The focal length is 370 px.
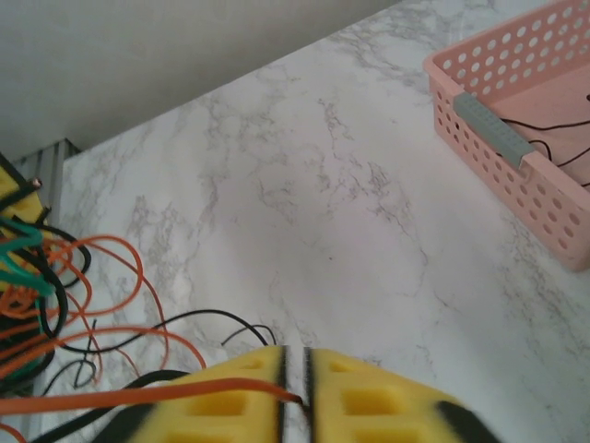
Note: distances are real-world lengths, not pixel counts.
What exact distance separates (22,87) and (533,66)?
2.132ft

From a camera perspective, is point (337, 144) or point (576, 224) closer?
point (576, 224)

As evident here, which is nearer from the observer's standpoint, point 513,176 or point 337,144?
point 513,176

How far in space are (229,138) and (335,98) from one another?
0.479 feet

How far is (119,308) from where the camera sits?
353 millimetres

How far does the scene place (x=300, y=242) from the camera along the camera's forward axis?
0.346 metres

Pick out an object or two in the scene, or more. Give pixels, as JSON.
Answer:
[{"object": "orange strand", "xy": [139, 398]}]

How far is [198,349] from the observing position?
0.309 metres

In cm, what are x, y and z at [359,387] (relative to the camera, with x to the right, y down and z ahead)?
(1.2, 3.1, 7.0)

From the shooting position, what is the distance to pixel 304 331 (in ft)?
0.960

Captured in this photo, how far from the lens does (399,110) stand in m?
0.418

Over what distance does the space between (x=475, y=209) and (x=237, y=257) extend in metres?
0.222

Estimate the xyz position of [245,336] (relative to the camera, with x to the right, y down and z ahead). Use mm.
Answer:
(-41, 94, 304)

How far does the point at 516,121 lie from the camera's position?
35.2cm

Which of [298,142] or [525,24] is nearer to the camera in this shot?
[525,24]

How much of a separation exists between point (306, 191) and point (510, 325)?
21.7 centimetres

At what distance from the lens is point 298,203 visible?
0.375 metres

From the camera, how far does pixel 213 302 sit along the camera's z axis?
0.332 meters
